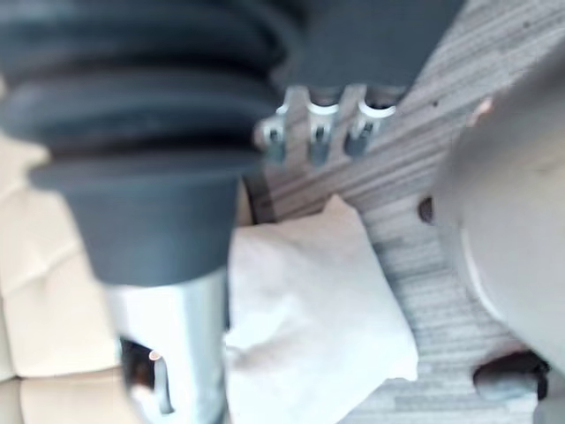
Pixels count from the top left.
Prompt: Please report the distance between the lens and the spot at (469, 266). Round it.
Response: approx. 15 centimetres

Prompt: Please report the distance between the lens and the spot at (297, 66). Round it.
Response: approx. 6 centimetres

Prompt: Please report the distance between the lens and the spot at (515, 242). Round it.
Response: approx. 12 centimetres

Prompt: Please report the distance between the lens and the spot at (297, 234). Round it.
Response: approx. 45 centimetres

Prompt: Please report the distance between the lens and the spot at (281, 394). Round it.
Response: approx. 32 centimetres

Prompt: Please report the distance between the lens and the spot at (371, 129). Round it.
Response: approx. 13 centimetres

